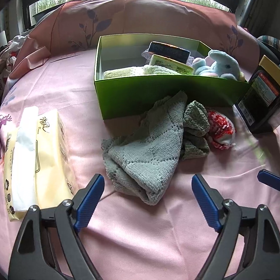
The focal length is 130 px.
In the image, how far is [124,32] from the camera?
1.129 ft

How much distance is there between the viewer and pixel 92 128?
7.23 inches

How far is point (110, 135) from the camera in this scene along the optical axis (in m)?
0.180

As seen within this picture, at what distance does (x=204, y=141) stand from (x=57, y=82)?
1.015ft

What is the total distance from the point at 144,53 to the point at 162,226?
0.300 m

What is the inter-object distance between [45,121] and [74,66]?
9.00 inches

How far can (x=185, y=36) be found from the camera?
0.366 m

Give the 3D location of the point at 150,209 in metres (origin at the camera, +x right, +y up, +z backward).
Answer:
(0.011, -0.076, -0.130)

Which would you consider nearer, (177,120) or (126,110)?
(177,120)

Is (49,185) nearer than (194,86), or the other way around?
(49,185)

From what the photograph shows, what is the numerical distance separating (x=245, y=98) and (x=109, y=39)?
32.9 centimetres

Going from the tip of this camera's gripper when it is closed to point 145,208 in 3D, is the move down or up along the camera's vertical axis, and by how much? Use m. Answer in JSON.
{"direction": "down", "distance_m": 0.039}

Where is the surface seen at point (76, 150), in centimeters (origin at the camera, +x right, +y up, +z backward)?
(-8.6, -1.4, -16.4)

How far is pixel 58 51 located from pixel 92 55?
0.193 metres

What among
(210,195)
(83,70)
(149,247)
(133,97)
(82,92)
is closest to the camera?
(210,195)

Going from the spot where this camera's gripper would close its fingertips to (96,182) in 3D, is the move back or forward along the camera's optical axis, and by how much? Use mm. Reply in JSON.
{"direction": "back", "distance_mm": 29}

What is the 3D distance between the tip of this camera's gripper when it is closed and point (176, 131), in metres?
0.056

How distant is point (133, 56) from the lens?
291mm

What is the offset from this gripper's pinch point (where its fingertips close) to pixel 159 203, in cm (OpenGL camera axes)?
(1.1, -3.5, -0.4)

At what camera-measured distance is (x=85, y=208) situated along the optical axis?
7.7 cm

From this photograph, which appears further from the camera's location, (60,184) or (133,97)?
(133,97)

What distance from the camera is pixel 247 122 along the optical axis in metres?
0.207

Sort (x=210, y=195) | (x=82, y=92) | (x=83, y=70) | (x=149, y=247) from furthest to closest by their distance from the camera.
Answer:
(x=83, y=70) > (x=82, y=92) > (x=149, y=247) > (x=210, y=195)

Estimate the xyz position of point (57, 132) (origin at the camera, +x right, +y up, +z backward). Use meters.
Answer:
(-0.093, 0.009, -0.127)

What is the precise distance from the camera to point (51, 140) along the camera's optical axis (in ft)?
0.381

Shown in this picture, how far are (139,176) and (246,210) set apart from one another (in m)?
0.096

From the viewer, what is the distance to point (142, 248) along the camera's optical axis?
0.105 metres
